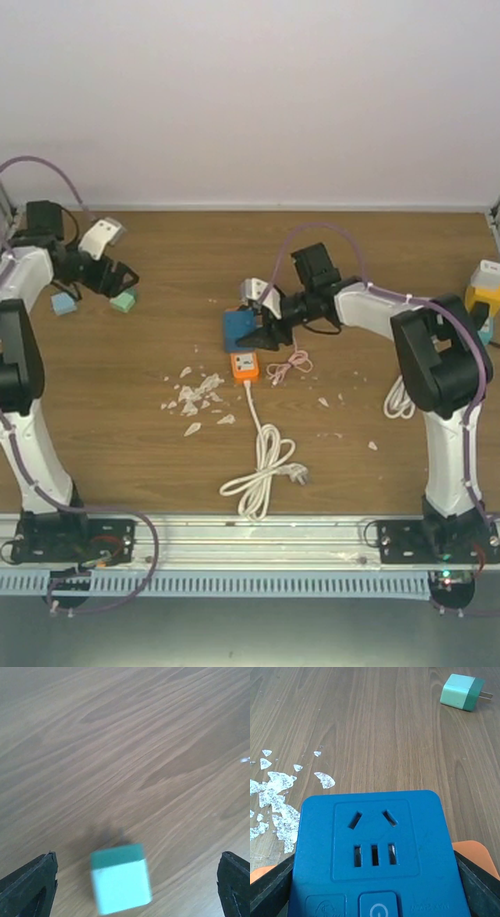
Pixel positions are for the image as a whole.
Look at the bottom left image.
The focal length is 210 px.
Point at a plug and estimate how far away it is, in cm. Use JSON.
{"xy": [120, 878], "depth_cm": 15.4}
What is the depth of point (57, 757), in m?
0.200
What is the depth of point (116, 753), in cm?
21.1
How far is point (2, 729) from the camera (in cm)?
19.9
